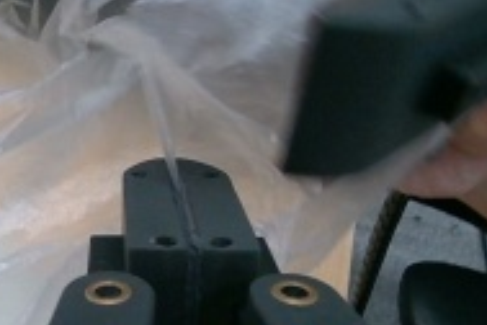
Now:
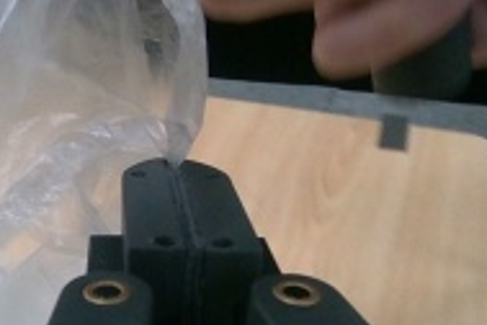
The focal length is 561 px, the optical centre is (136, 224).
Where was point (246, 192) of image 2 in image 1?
hidden
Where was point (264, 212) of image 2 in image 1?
hidden
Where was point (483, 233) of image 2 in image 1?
[335, 277]
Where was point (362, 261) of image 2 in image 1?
hidden
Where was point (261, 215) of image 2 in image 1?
hidden
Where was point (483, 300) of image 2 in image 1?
out of view
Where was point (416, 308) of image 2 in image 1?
out of view
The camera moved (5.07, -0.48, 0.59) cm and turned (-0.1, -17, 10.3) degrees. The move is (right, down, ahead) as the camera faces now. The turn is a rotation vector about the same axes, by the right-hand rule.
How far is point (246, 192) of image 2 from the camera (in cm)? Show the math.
Same point in image 1: hidden, so can't triangulate
Depth ≈ 41.1 cm
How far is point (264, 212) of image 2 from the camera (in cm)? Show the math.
Same point in image 1: hidden, so can't triangulate
Depth ≈ 39.3 cm
